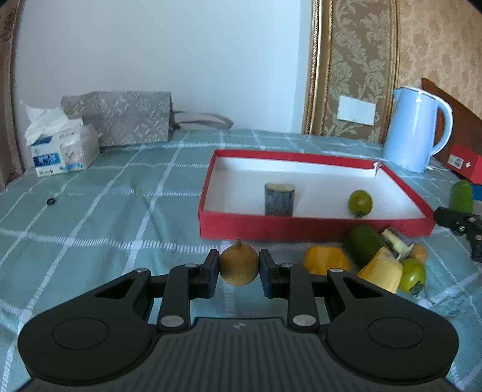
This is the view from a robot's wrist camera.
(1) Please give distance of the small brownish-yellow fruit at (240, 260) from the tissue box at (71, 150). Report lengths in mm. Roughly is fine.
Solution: 387 mm.
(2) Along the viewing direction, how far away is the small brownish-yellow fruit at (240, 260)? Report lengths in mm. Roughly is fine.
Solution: 133 mm.
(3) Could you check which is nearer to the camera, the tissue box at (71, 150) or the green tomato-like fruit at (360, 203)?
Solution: The green tomato-like fruit.
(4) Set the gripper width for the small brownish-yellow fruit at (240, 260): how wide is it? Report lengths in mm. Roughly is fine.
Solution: 26 mm.
